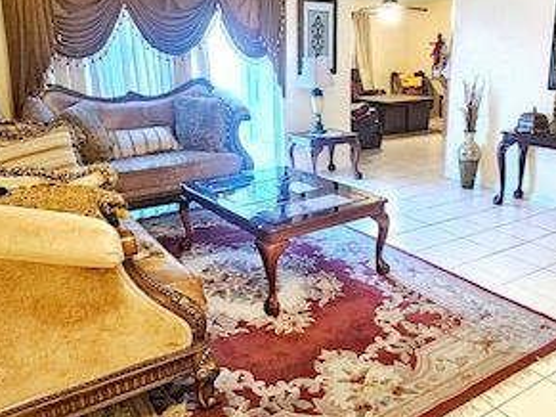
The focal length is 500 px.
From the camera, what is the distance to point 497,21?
13.6 ft

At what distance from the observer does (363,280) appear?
285 centimetres

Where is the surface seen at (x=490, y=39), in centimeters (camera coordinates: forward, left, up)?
(424, -189, 150)

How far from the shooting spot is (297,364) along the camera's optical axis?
213 cm

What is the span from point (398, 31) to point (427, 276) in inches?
279

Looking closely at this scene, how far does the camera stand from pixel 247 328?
7.97 ft

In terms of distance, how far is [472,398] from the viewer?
1862 millimetres

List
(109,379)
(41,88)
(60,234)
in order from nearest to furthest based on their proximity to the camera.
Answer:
(60,234) → (109,379) → (41,88)

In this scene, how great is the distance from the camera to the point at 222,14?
4439mm

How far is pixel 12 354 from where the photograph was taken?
62.6 inches

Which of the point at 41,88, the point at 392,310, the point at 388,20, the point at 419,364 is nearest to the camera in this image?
the point at 419,364

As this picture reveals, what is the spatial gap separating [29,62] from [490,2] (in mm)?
3761

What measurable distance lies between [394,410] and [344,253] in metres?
1.47

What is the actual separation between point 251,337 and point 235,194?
38.5 inches

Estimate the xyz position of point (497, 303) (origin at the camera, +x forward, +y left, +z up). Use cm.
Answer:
(250, -113, -48)

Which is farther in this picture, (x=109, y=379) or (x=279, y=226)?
(x=279, y=226)

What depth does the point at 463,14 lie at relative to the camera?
4404 millimetres

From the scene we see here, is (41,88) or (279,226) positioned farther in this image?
(41,88)

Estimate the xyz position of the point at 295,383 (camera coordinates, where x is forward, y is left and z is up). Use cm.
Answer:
(201, -8, -68)

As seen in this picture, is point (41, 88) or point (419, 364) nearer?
point (419, 364)

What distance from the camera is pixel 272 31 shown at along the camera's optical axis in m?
4.71

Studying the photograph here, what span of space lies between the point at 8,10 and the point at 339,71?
300 cm

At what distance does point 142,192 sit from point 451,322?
229 cm
